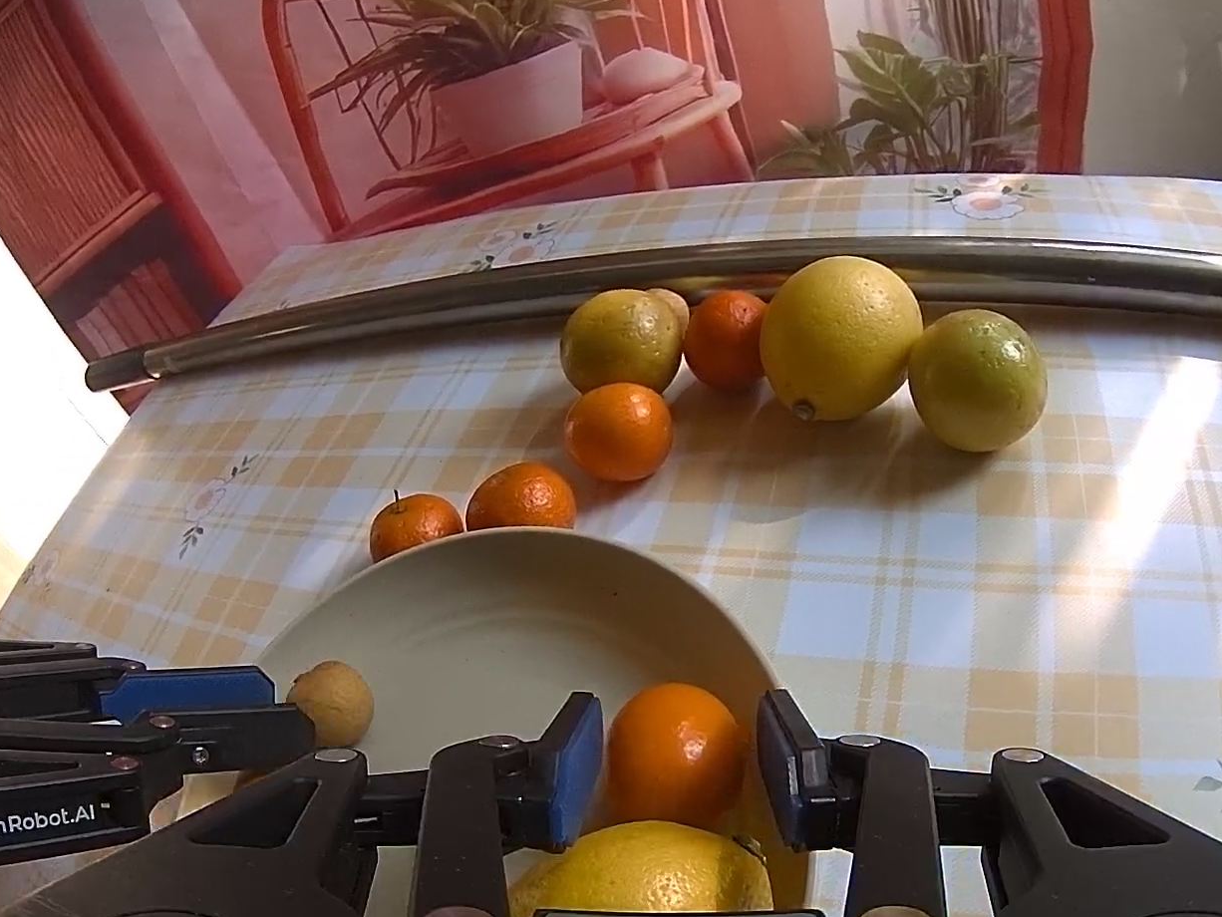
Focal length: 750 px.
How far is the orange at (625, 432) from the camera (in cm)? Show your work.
Physical span ≈ 3.8 cm
Edge pixels: (563, 432), (672, 432)
Span in the image = 672 − 563 = 109 px
Depth = focal length × physical span ÷ span in the image = 750 × 3.8 ÷ 109 = 26.1 cm
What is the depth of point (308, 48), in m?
0.48
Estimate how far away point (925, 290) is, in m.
0.28
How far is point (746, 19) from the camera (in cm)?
59.9
